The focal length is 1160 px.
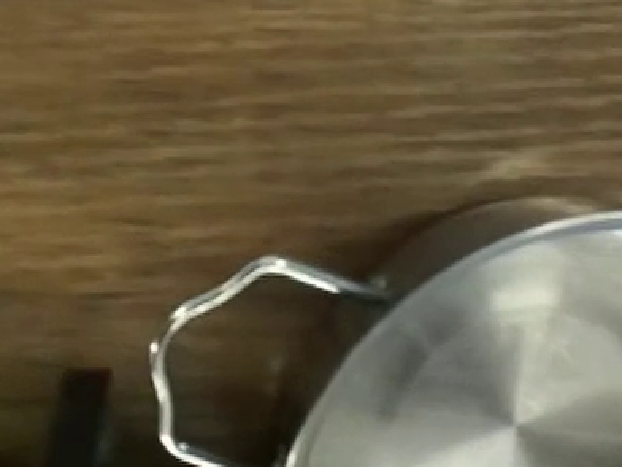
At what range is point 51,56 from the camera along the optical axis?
17.9 cm

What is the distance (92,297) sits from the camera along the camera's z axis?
7.54 inches

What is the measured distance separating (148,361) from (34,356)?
1.9 cm

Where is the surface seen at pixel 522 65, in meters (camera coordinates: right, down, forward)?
(0.034, -0.027, 0.193)

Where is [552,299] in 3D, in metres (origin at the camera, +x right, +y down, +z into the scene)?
(0.040, 0.011, 0.198)

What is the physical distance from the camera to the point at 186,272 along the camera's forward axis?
0.633 ft

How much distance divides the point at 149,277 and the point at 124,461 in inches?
1.35

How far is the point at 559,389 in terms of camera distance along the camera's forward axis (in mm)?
205

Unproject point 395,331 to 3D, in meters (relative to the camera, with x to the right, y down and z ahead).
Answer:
(0.014, 0.016, 0.191)

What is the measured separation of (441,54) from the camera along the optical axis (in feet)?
0.623

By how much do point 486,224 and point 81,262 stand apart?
6.6 cm

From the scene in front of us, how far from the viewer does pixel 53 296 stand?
190 millimetres

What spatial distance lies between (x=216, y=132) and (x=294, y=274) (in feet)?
0.088

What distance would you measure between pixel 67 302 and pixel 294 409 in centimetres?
4.2

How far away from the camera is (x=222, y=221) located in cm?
19.1

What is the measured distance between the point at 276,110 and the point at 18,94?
0.134 ft

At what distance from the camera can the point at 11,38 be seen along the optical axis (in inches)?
6.96

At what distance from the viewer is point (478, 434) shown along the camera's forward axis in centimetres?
20.5
